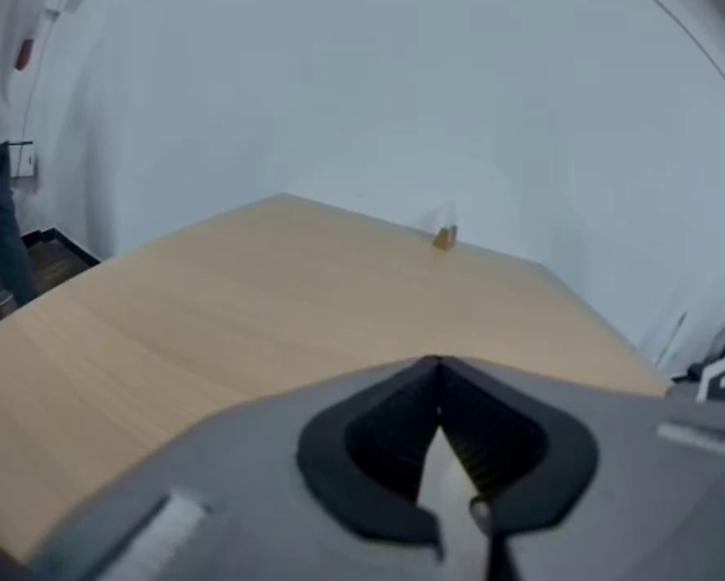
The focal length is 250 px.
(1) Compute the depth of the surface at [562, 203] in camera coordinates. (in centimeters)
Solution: 62.1 cm
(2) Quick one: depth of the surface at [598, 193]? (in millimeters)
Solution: 573 mm
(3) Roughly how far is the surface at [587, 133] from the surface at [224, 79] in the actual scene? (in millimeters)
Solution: 1231 mm
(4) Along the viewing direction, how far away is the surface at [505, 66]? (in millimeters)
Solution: 449 mm
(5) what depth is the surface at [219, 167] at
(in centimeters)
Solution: 73.9 cm
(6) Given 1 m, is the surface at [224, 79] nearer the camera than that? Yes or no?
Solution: yes
